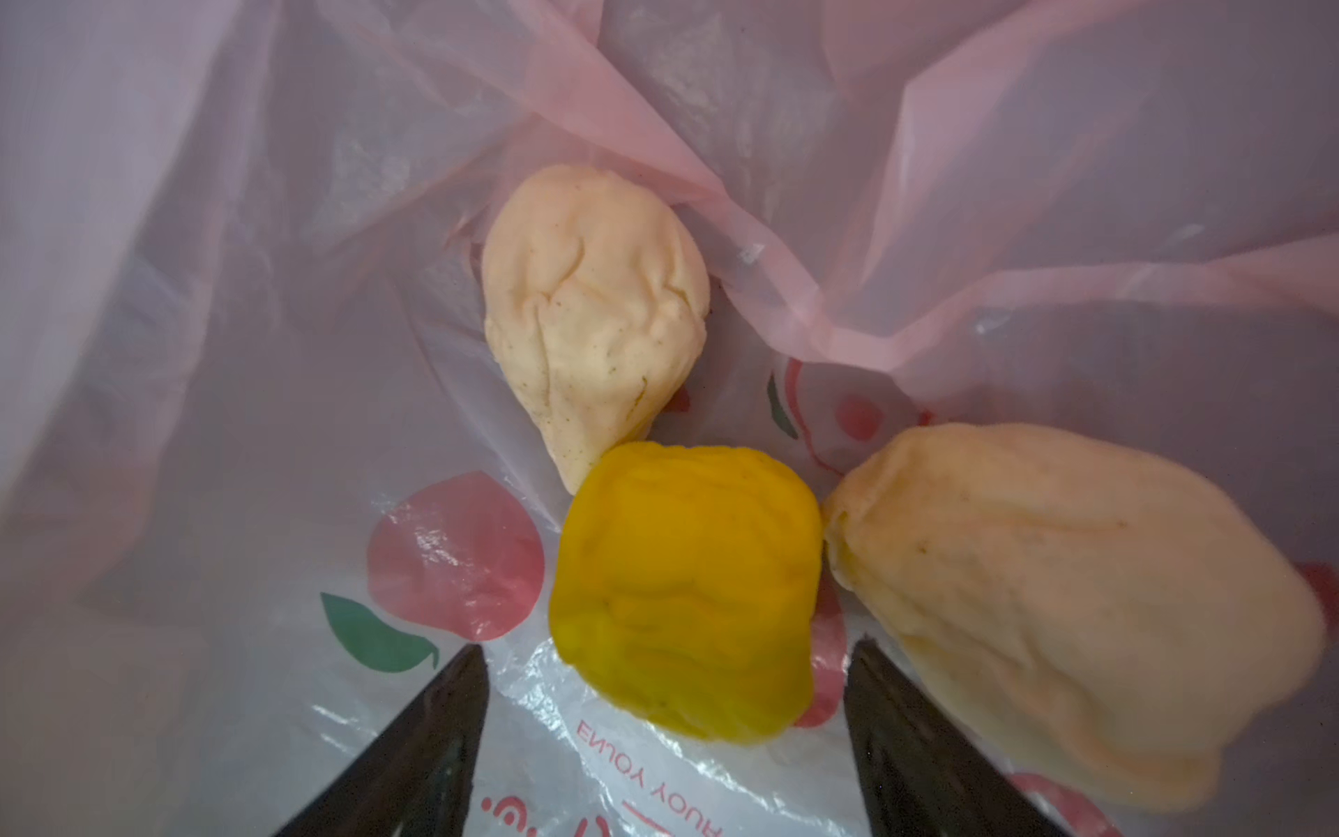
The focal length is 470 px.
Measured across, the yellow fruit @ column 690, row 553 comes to 6.3 cm.
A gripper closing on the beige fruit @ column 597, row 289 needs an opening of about 6.4 cm.
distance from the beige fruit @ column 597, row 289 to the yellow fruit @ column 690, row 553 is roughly 6.6 cm
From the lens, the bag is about 14.2 cm away.
